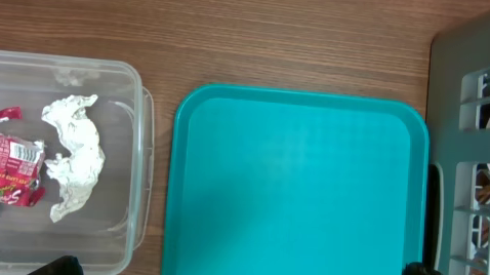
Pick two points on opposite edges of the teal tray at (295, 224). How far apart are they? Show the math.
True span ~ 30.5 cm
Edges: (167, 210), (423, 230)
Span in pixels = sqrt((423 - 167)**2 + (230 - 210)**2) = 257 px
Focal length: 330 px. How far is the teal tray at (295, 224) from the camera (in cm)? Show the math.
Distance = focal length * true span / span in pixels = 330 * 30.5 / 257 = 39.2 cm
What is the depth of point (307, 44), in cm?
40.8
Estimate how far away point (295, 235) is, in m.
0.398
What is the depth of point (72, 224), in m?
0.375
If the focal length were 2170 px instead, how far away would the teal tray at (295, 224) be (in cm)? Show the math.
Distance = focal length * true span / span in pixels = 2170 * 30.5 / 257 = 257.5 cm
